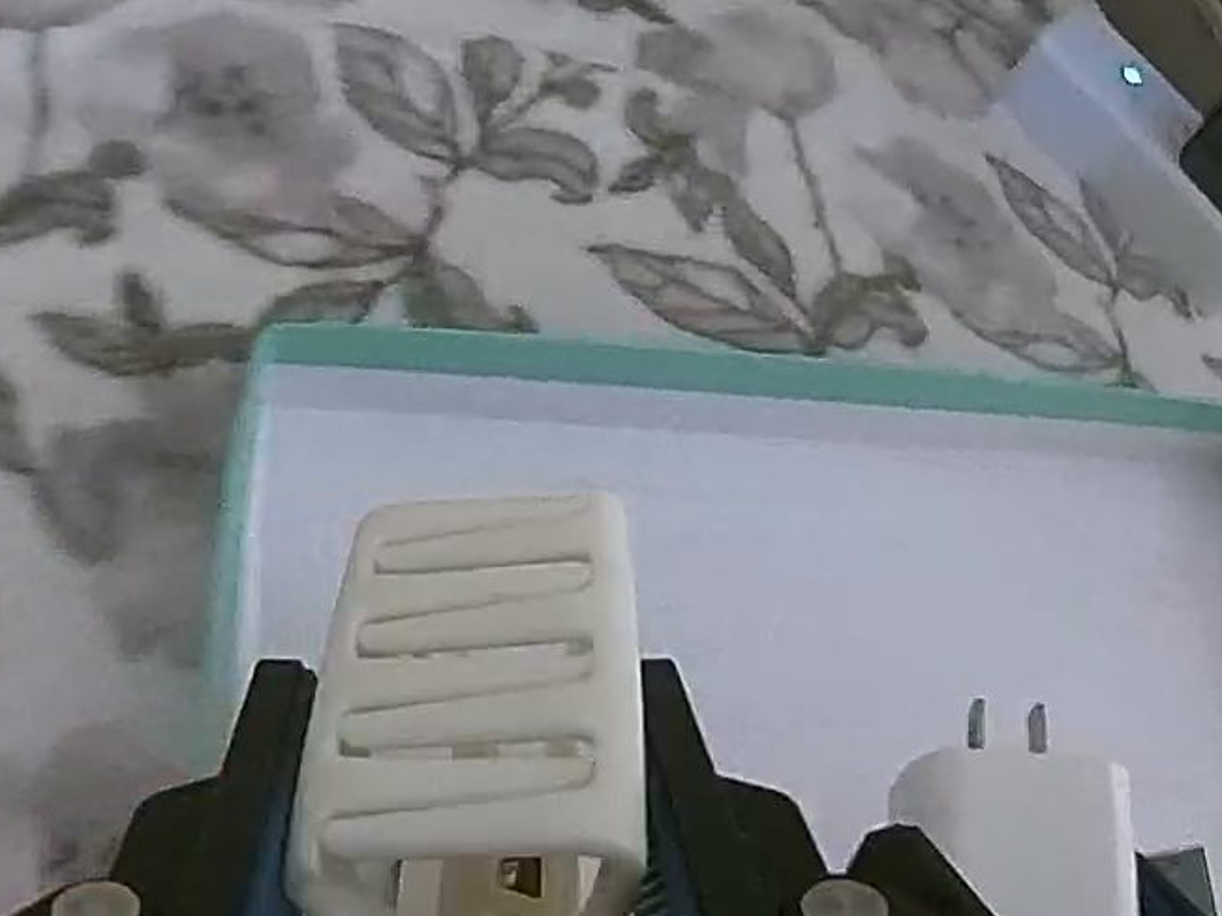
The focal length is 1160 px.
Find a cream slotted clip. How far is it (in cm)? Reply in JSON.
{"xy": [473, 749], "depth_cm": 10.4}
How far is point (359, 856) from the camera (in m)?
0.097
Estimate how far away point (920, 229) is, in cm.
32.4
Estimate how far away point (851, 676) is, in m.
0.250
